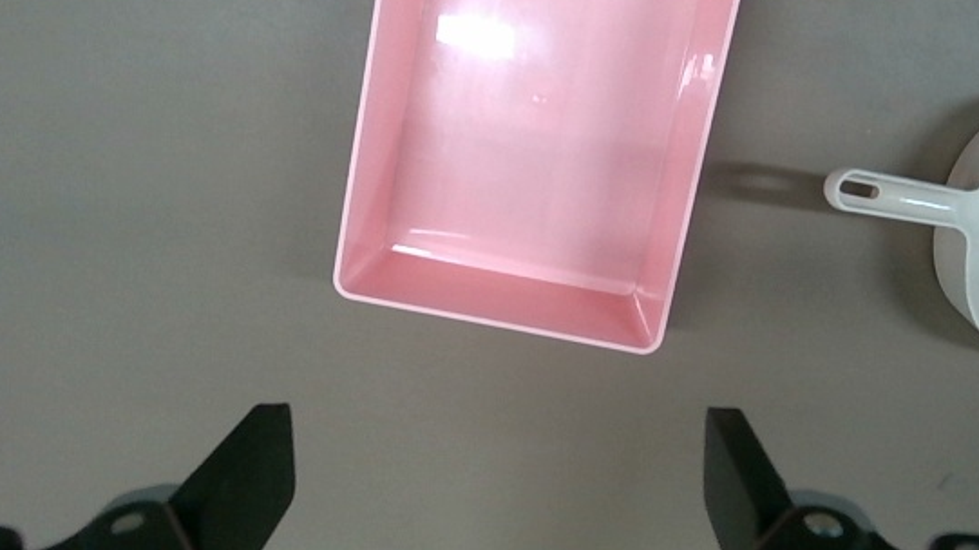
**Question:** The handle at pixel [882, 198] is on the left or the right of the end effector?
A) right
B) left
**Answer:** A

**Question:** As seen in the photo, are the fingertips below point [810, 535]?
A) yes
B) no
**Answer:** B

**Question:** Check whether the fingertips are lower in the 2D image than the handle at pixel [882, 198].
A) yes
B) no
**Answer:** A

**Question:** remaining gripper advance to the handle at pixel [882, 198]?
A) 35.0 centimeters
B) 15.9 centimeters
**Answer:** A

